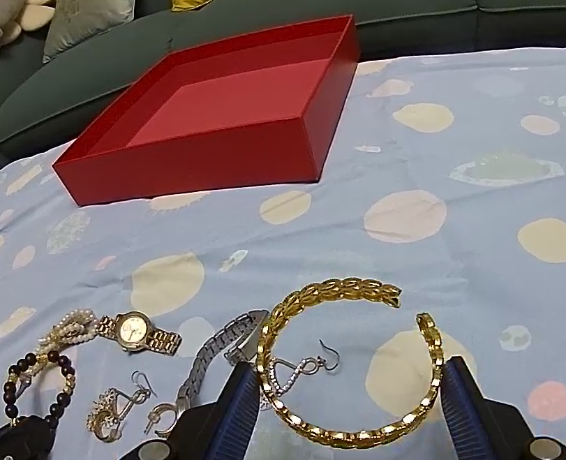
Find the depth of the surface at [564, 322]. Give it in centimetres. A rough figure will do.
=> Around 16 centimetres.
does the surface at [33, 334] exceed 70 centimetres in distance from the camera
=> no
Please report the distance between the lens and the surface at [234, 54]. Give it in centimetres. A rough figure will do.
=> That's 48 centimetres.
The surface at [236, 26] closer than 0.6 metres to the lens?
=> no
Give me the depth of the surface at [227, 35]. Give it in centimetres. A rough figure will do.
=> The camera is 91 centimetres from the surface at [227, 35].
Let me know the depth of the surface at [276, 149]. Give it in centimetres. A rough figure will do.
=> Estimated at 28 centimetres.
